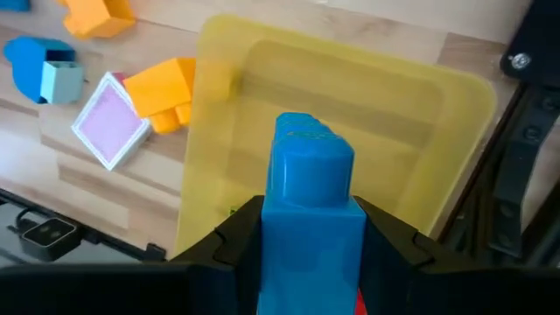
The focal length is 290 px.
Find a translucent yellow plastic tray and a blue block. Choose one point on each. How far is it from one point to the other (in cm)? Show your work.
Translucent yellow plastic tray: pixel (409, 109), depth ≈ 22.9 cm
Blue block: pixel (311, 217), depth ≈ 8.2 cm
Offset across the image ≈ 11.0 cm
Depth offset = 22.9 - 8.2 = 14.7 cm
Distance = √(offset across the image² + depth offset²) = √(11.0² + 14.7²) = 18.4 cm
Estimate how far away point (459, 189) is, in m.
0.23
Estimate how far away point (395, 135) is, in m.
0.24
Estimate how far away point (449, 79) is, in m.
0.21
